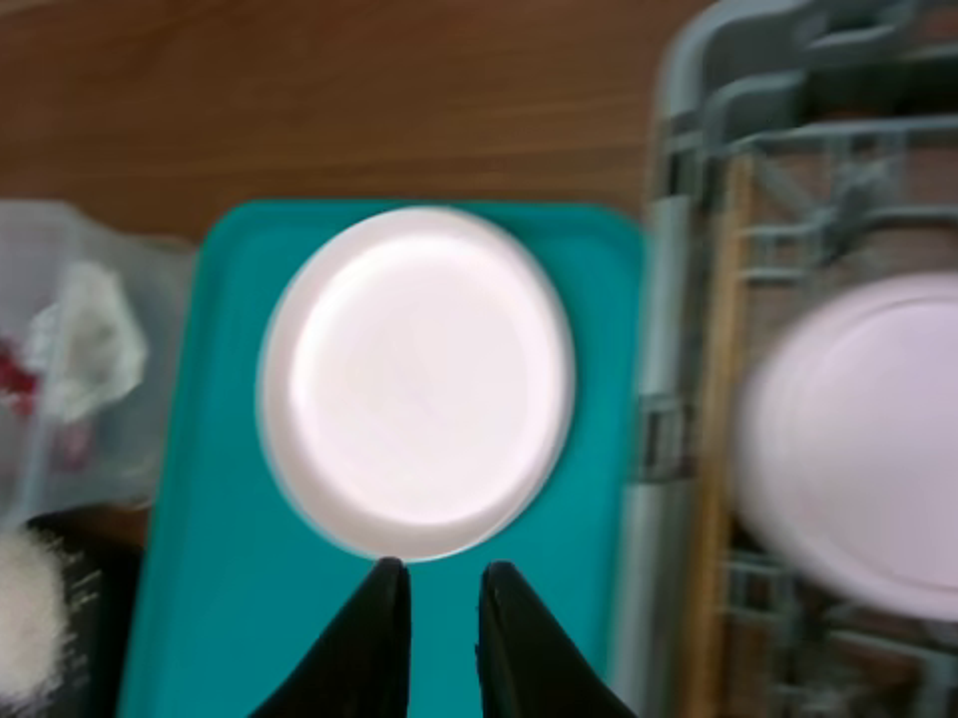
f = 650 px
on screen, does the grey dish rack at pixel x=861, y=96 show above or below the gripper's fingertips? above
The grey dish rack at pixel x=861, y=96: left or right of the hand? right
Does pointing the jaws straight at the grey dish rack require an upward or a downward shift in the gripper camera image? up
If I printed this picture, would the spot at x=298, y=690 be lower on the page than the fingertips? yes
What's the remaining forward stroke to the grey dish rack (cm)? 19.8
